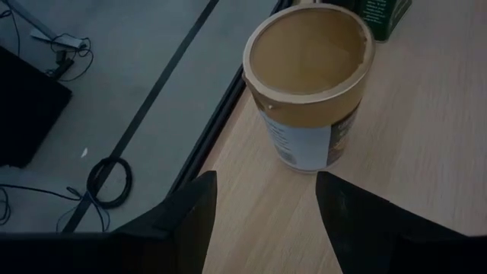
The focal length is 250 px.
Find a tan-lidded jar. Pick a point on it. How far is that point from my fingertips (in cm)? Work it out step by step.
Where the fingertips would meet: at (267, 182), depth ~ 11.0 cm
Tan-lidded jar: at (309, 84), depth ~ 12.2 cm
Forward = object depth - fingertip depth = 12.2 - 11.0 = 1.2 cm
Right of the fingertips ~ 2.2 cm
Down from the fingertips ~ -4.7 cm
Total distance = sqrt(forward**2 + right**2 + down**2) = sqrt(1.2**2 + 2.2**2 + (-4.7)**2) = 5.3 cm
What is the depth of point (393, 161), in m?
0.181
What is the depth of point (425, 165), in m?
0.175
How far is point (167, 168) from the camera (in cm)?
131.8
